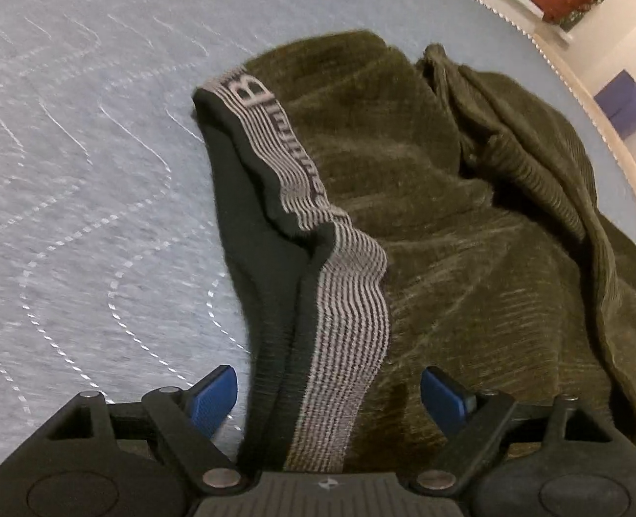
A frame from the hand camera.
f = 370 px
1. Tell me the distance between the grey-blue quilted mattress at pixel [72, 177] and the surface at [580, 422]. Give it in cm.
~23.6 centimetres
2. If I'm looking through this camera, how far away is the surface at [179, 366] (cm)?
~14.2 centimetres
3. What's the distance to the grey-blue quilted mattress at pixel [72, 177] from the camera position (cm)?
~16.0 centimetres
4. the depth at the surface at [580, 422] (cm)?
~6.7 centimetres
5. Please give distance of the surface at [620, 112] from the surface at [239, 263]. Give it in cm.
~142.9 centimetres
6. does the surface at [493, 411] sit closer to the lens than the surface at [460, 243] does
yes
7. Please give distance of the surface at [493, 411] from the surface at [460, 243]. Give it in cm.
~16.1 centimetres
